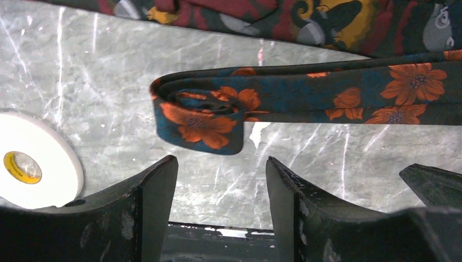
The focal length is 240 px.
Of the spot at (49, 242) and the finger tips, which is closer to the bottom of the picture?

the spot at (49, 242)

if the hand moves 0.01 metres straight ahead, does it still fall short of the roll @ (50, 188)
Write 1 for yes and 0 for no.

1

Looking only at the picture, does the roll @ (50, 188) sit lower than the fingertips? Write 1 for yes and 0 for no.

1

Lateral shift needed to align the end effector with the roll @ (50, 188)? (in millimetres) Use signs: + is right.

-193

